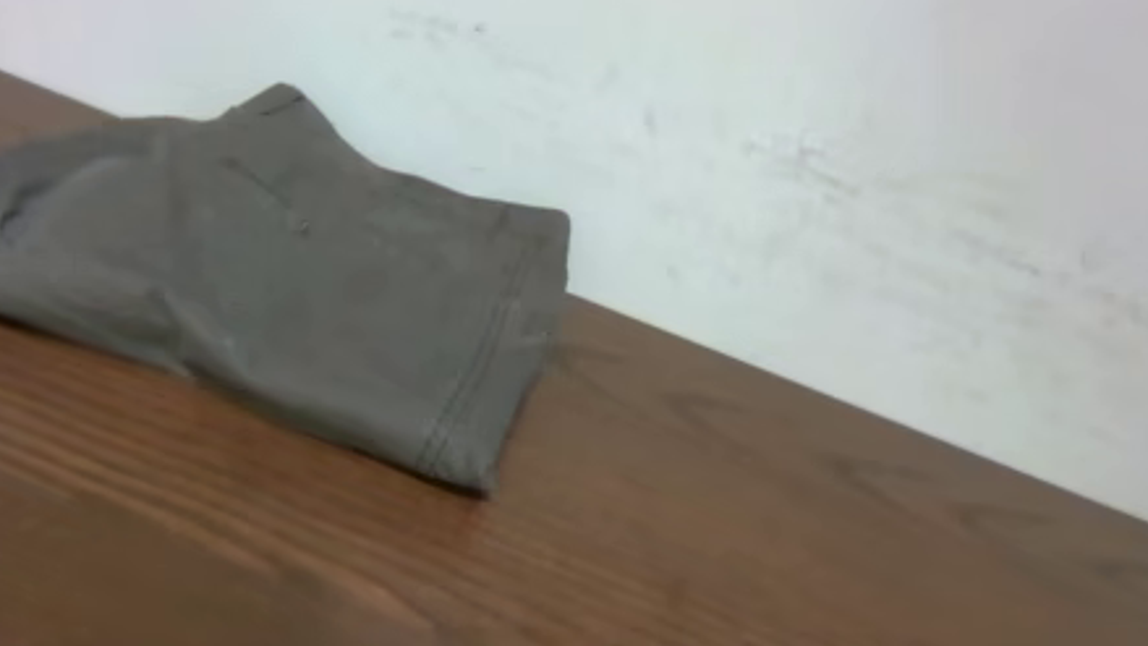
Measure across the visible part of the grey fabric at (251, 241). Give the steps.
Actual size ≈ 28.3 cm
Opposite edges: (7, 149), (545, 352)
Apparent size = sqrt((545 - 7)^2 + (352 - 149)^2) = 575 px
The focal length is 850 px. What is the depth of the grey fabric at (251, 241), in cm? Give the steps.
Distance = focal length * actual size / apparent size = 850 * 28.3 / 575 = 41.8 cm
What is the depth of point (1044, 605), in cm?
49.1
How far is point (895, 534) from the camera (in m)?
0.494
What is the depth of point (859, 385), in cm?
61.5
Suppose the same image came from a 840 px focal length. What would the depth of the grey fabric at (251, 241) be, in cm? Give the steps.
Distance = focal length * actual size / apparent size = 840 * 28.3 / 575 = 41.3 cm
